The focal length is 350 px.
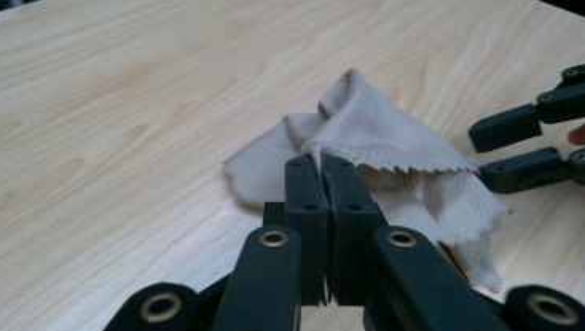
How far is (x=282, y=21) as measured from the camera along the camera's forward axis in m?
0.359

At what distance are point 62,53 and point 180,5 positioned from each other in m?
0.129

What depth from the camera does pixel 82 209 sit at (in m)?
0.208

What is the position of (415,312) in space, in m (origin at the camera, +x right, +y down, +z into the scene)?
(0.019, 0.023, 0.055)

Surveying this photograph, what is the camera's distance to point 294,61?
1.040 feet

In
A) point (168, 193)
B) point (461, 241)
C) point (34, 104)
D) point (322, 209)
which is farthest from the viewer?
point (34, 104)

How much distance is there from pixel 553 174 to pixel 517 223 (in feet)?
0.144

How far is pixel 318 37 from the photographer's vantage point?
13.57 inches

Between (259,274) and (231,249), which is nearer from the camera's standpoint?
(259,274)

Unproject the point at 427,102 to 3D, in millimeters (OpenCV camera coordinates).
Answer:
(113, -53, 292)

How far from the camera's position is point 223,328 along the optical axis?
51mm

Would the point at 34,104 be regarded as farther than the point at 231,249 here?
Yes

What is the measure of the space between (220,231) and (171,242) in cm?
2.9

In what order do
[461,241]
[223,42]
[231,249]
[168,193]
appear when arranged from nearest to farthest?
[461,241]
[231,249]
[168,193]
[223,42]

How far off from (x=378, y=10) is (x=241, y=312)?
15.70 inches

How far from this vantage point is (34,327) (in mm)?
166

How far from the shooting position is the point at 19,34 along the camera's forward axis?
31.6 cm

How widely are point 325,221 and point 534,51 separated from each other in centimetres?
38.0

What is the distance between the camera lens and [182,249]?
0.197 m

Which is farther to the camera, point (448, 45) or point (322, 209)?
point (448, 45)

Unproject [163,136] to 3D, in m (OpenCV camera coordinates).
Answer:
(-0.095, -0.022, 0.250)

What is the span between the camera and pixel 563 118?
219 millimetres

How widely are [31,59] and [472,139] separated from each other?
0.364m
